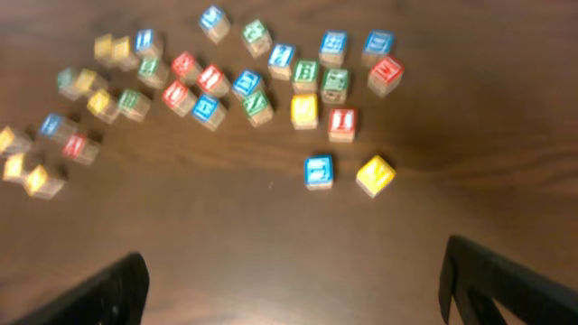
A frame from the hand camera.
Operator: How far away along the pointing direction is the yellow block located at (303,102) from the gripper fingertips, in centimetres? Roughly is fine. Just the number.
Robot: 29
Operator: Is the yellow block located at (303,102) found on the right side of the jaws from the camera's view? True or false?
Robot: True
